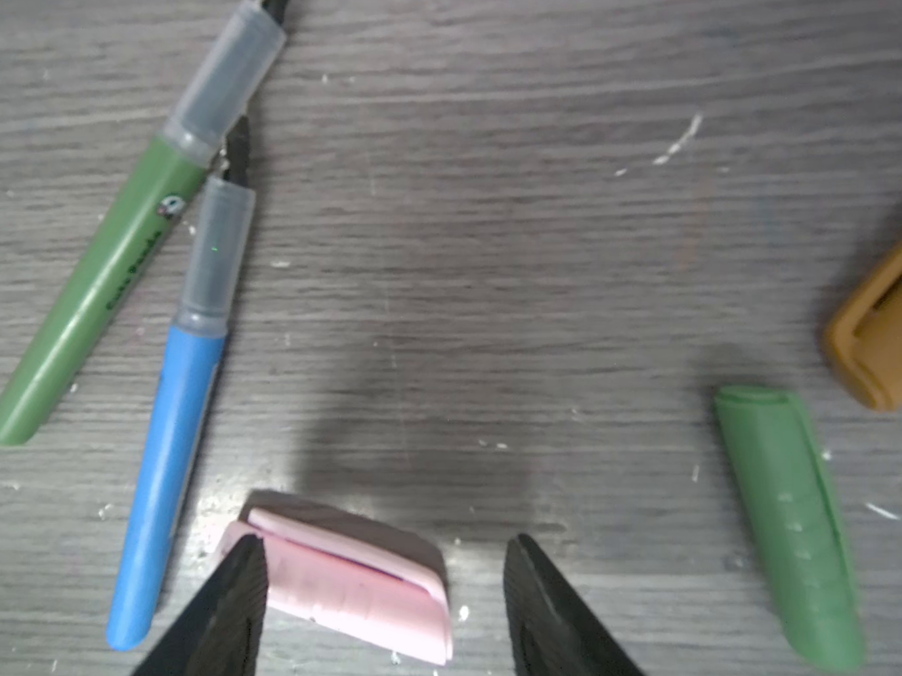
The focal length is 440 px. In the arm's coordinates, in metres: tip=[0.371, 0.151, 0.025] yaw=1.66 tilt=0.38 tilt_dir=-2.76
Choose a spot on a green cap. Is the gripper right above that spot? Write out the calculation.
Green cap: pixel (767, 429)
Spot straight below the gripper: (401, 522)
Gap right in the picture: about 0.074 m
Gap up in the picture: about 0.029 m
Picture right, in the arm's axes = (cos(yaw), sin(yaw)) = (cos(1.66), sin(1.66)) = (-0.089, 0.996)
Picture up, in the arm's axes = (-sin(yaw), cos(yaw)) = (-0.996, -0.089)
Move = gap right * picture right + gap up * picture up = 0.074 * (-0.089, 0.996) + 0.029 * (-0.996, -0.089) = (-0.035, 0.071) m
Target = tip + move = (0.371, 0.151) + (-0.035, 0.071) = (0.336, 0.222) m
Length of the move = sqrt((-0.035)^2 + 0.071^2) = 0.079 m
Lined up (within 0.02 m)? 0.079 >= 0.02, so no
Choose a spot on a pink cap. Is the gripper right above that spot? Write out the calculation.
Pink cap: pixel (339, 583)
Spot straight below the gripper: (401, 522)
Gap right in the picture: about -0.013 m
Gap up in the picture: about -0.012 m
Picture right, in the arm's axes = (cos(yaw), sin(yaw)) = (cos(1.66), sin(1.66)) = (-0.089, 0.996)
Picture up, in the arm's axes = (-sin(yaw), cos(yaw)) = (-0.996, -0.089)
Move = gap right * picture right + gap up * picture up = -0.013 * (-0.089, 0.996) + (-0.012) * (-0.996, -0.089) = (0.013, -0.012) m
Target = tip + move = (0.371, 0.151) + (0.013, -0.012) = (0.384, 0.139) m
Length of the move = sqrt(0.013^2 + (-0.012)^2) = 0.018 m
Lined up (within 0.02 m)? 0.018 < 0.02, so yes
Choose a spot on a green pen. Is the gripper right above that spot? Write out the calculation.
Green pen: pixel (168, 178)
Spot straight below the gripper: (401, 522)
Gap right in the picture: about -0.049 m
Gap up in the picture: about 0.075 m
Picture right, in the arm's axes = (cos(yaw), sin(yaw)) = (cos(1.66), sin(1.66)) = (-0.089, 0.996)
Picture up, in the arm's axes = (-sin(yaw), cos(yaw)) = (-0.996, -0.089)
Move = gap right * picture right + gap up * picture up = -0.049 * (-0.089, 0.996) + 0.075 * (-0.996, -0.089) = (-0.070, -0.055) m
Target = tip + move = (0.371, 0.151) + (-0.070, -0.055) = (0.301, 0.096) m
Length of the move = sqrt((-0.070)^2 + (-0.055)^2) = 0.089 m
Lined up (within 0.02 m)? 0.089 >= 0.02, so no
